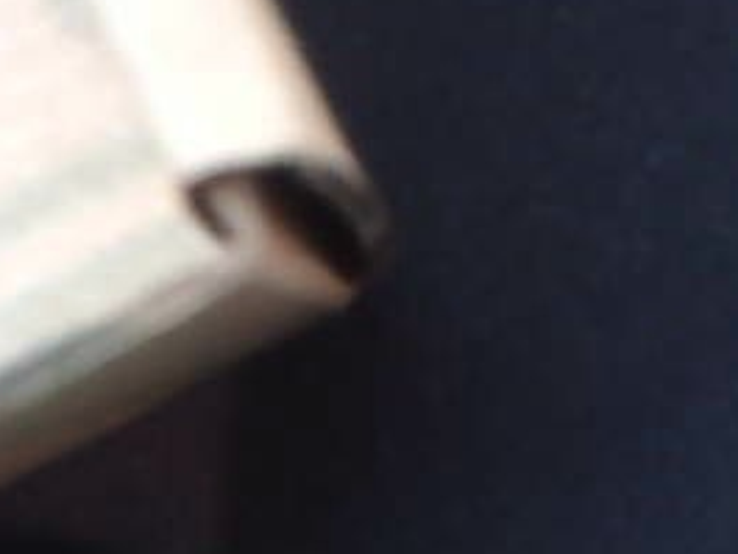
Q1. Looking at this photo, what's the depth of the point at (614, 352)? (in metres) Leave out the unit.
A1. 0.109

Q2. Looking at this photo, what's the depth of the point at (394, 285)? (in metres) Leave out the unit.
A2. 0.110

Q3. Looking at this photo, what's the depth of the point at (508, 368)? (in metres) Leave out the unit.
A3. 0.109

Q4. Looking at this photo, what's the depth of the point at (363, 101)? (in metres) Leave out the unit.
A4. 0.111

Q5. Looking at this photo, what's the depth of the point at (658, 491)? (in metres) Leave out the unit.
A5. 0.108

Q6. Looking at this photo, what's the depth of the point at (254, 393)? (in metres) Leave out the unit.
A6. 0.110

